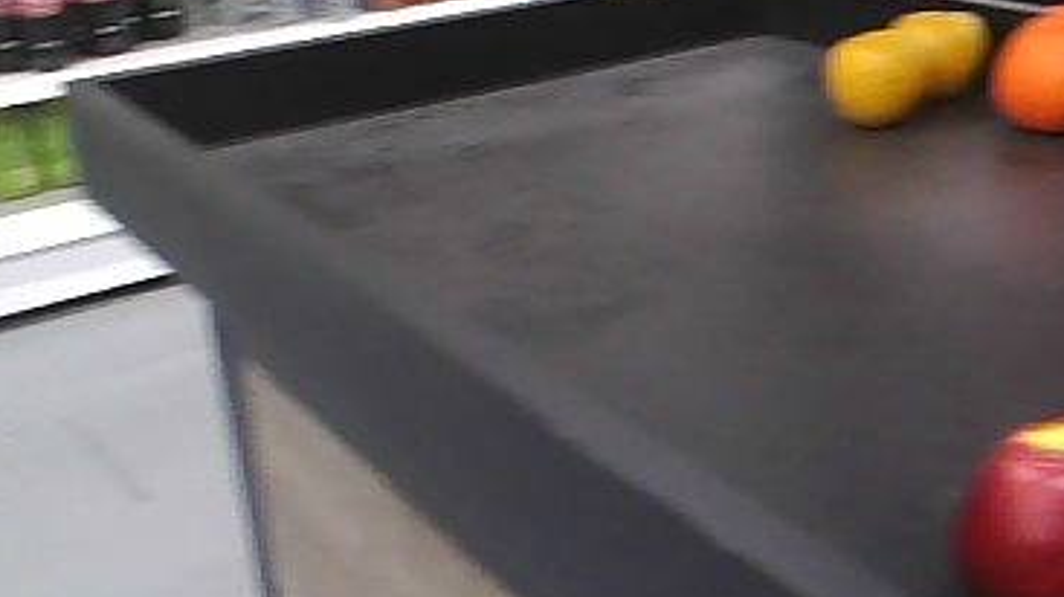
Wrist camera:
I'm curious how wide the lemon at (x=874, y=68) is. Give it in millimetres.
83 millimeters
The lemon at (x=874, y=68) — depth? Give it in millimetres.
1162 millimeters
